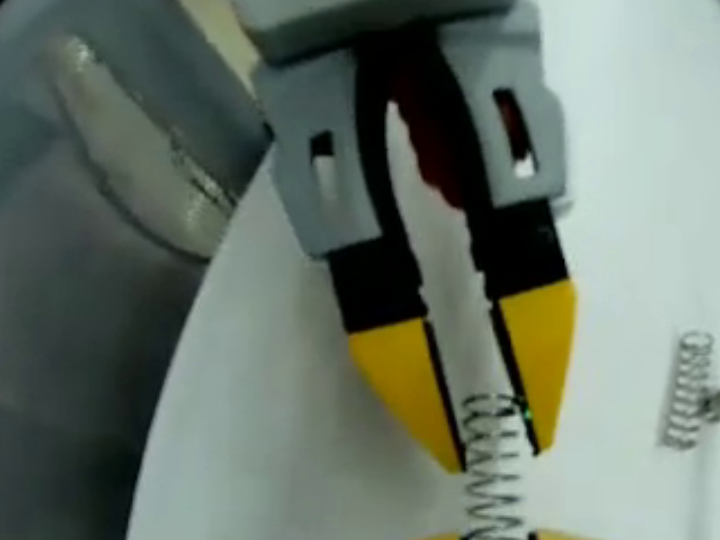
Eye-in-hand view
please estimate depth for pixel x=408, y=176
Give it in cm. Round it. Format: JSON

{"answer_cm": 24}

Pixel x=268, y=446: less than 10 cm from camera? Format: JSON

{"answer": false}

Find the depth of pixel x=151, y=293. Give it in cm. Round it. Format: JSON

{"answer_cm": 26}

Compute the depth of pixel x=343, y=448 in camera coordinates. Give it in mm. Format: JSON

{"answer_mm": 181}

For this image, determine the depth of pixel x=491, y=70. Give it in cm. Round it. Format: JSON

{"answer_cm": 12}

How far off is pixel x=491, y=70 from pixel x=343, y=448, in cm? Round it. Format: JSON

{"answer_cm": 15}

